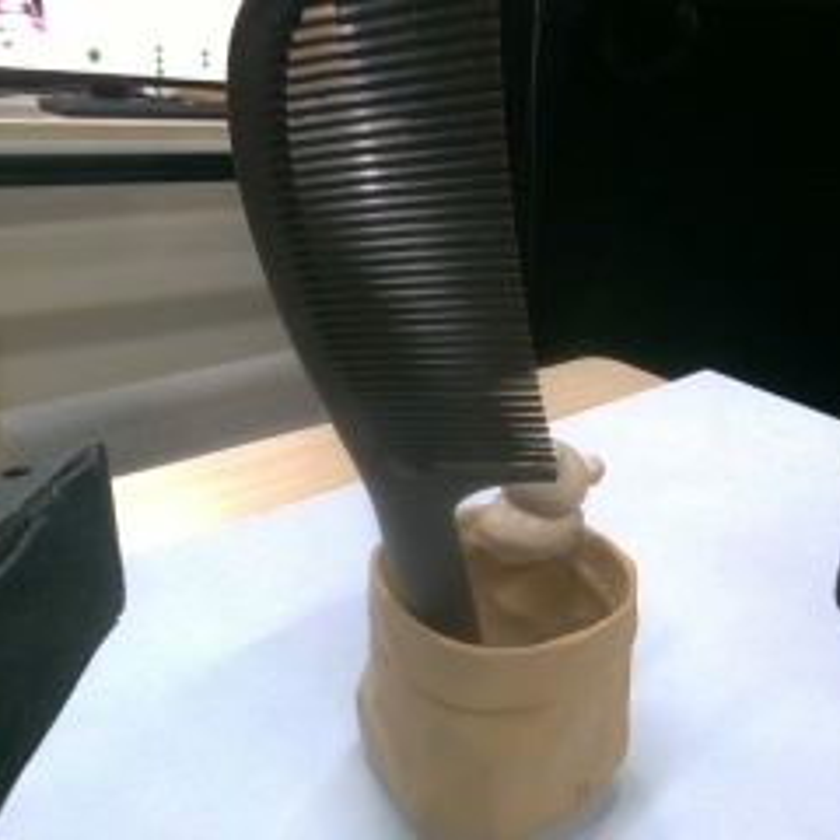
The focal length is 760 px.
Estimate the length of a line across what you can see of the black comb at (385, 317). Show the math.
Real size ≈ 4.5 cm
Edges: (289, 329), (522, 301)
Size in pixels = √((522 − 289)² + (329 − 301)²) = 235 px
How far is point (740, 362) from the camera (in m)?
1.280
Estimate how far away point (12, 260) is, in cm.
127.5
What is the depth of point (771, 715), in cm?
27.5
